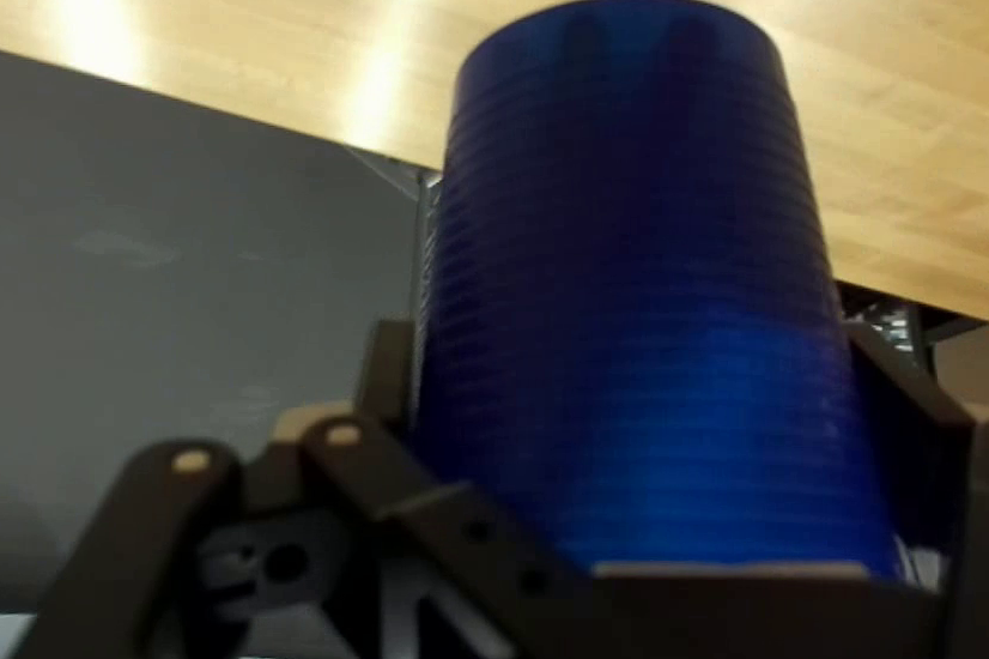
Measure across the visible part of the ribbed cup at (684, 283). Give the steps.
True size ≈ 6.6 cm
Opposite edges: (427, 274), (834, 289)
Apparent size = √((834 - 427)² + (289 - 274)²) = 407 px
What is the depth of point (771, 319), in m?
0.127
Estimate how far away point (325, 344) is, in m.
1.571
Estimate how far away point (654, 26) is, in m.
0.149
